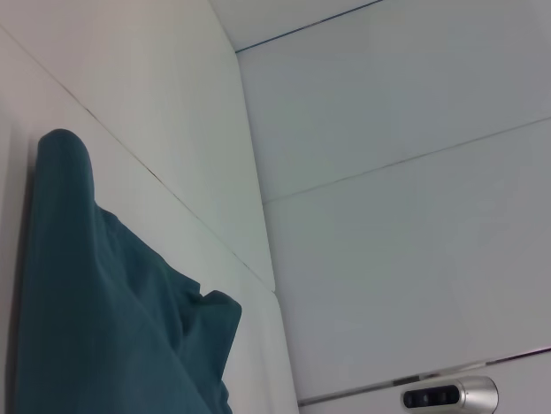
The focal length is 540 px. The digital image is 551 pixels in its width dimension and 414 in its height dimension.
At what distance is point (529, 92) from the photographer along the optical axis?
96.9cm

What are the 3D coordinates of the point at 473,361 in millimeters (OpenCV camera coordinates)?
(308, 240, 844)

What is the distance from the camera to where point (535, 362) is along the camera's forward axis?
32.22 inches

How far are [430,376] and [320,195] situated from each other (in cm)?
37.2

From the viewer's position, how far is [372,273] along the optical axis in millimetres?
943

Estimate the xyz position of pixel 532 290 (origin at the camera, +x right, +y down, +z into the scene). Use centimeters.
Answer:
(40.3, 13.1, 85.5)

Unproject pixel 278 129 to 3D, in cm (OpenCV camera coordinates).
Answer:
(0.5, -15.9, 110.9)

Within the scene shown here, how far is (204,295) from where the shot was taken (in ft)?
1.977

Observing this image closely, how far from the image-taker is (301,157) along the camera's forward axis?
1070 millimetres

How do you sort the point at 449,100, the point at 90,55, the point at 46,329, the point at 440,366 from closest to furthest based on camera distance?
the point at 46,329 → the point at 90,55 → the point at 440,366 → the point at 449,100

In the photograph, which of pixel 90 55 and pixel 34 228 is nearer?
pixel 34 228

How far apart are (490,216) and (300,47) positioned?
1.735ft

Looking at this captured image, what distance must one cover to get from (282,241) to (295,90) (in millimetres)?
327

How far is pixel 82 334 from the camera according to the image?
315 millimetres

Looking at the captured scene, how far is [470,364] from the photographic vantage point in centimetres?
84.3

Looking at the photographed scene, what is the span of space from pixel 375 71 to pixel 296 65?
16.9 centimetres

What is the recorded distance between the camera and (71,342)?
0.312 m

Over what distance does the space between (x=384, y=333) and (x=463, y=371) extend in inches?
5.22

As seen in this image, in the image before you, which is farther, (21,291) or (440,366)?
(440,366)

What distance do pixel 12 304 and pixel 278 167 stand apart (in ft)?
2.621

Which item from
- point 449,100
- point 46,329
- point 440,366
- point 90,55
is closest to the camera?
point 46,329

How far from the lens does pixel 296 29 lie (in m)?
1.165

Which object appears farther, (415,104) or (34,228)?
(415,104)
